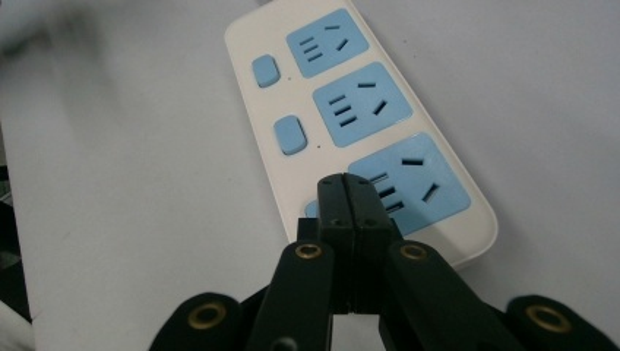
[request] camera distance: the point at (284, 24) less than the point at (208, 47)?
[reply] Yes.
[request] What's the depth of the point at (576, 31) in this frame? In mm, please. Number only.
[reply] 154
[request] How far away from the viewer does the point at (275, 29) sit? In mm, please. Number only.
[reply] 170
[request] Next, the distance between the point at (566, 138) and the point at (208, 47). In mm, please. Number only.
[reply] 217
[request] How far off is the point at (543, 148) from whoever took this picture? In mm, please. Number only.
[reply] 137
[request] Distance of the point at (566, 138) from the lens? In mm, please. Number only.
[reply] 136
